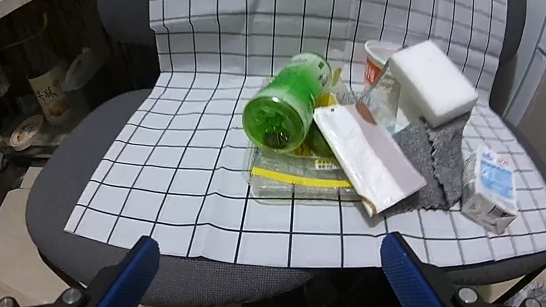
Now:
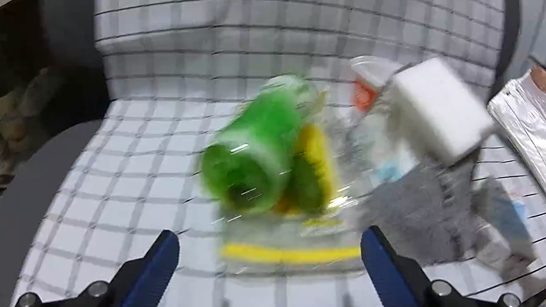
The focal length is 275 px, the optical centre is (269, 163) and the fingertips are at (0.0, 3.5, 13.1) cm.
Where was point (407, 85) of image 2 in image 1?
[402, 62]
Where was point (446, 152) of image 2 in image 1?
[431, 115]
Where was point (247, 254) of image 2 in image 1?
[272, 180]
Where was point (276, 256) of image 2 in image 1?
[295, 182]
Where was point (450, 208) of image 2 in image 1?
[436, 160]
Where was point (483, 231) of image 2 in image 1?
[468, 184]
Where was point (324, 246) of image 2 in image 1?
[333, 177]
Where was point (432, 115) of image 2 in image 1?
[421, 85]
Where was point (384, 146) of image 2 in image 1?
[385, 113]
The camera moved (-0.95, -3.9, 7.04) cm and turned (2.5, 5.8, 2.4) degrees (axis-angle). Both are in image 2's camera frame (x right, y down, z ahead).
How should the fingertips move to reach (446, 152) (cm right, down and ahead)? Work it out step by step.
Match in image 1: (431, 115)
Lens distortion: large, but it has little effect on this depth
Corrected for the turn = (431, 115) rotated by (-2.5, -5.8, -2.4) degrees = (393, 124)
Disparity in x = 393 - 446 = -53 px
Pixels from centre = 393 - 269 = 124 px
Depth = (focal length * move right - pixels from centre * move ahead) / disparity = (275 * (-0.95) - 124 * 7.04) / (-53) = (-261.25 - 872.96) / (-53) = -1134.21 / (-53) = 21.4 cm
Right of the camera: about 16.3 cm
Down from the camera: about -0.9 cm
Offset = (right, down, depth) - fingertips = (16.3, -0.9, 21.4) - (0.0, 3.5, 13.1) = (16.3, -4.4, 8.3) cm
Between the fingers? no
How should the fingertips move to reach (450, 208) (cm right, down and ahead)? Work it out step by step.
Match in image 1: (436, 160)
Lens distortion: too large to triangulate
Depth by eye: about 20.6 cm
Right of the camera: about 16.3 cm
Down from the camera: about 4.1 cm
Offset = (right, down, depth) - fingertips = (16.3, 4.1, 20.6) - (0.0, 3.5, 13.1) = (16.3, 0.6, 7.5) cm
Between the fingers? no
